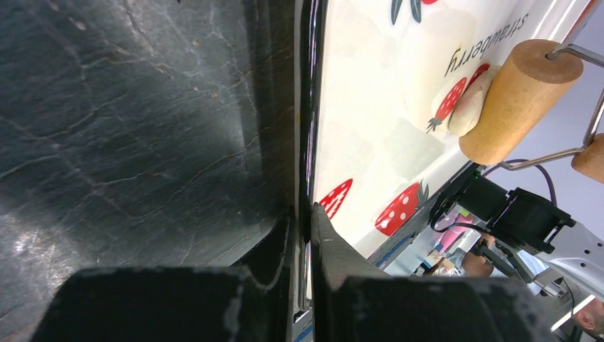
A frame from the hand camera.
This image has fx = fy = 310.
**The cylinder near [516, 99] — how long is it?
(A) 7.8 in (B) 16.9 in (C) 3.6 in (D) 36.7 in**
(C)

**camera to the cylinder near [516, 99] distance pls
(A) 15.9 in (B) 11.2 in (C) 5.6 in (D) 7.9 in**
(D)

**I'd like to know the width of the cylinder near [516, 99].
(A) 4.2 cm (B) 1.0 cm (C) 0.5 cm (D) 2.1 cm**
(A)

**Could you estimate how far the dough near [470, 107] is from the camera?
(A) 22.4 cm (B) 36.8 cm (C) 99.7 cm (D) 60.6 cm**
(A)

